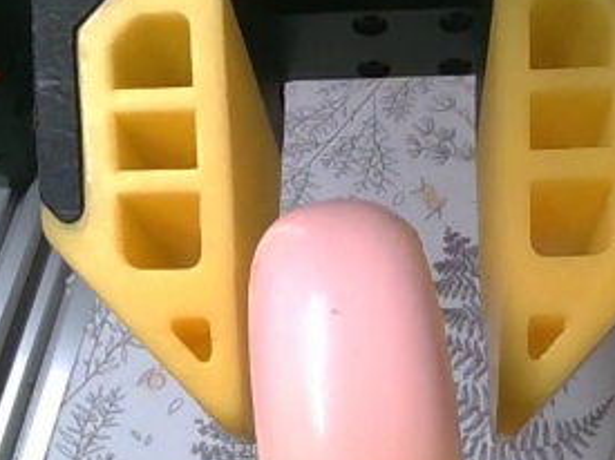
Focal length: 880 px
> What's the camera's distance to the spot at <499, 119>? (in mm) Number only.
111
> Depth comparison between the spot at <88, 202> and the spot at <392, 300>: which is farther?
spot at <88, 202>
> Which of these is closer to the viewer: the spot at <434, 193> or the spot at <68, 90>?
spot at <68, 90>
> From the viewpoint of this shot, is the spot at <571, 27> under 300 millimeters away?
yes
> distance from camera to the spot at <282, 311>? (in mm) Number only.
86
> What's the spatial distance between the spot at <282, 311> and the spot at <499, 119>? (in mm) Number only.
43
